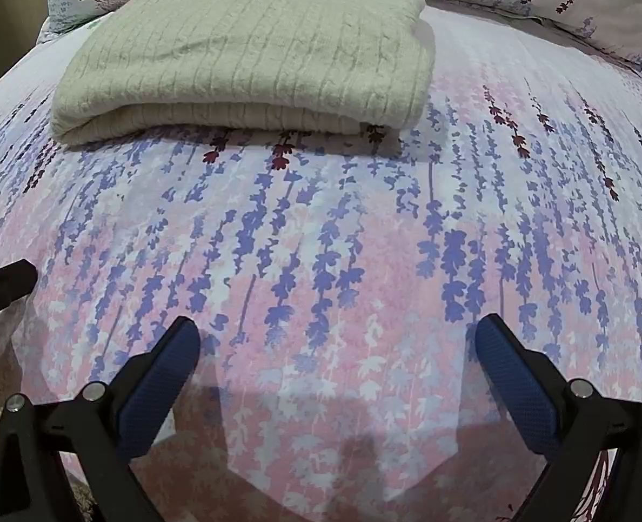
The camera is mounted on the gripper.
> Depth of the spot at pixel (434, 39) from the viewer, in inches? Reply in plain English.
From the lens, the spot at pixel (434, 39) is about 8.3 inches away.
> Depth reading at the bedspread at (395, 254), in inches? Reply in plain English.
The bedspread at (395, 254) appears at a camera distance of 5.0 inches.
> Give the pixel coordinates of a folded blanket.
(244, 59)
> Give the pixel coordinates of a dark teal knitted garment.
No dark teal knitted garment in view, so I can't say.
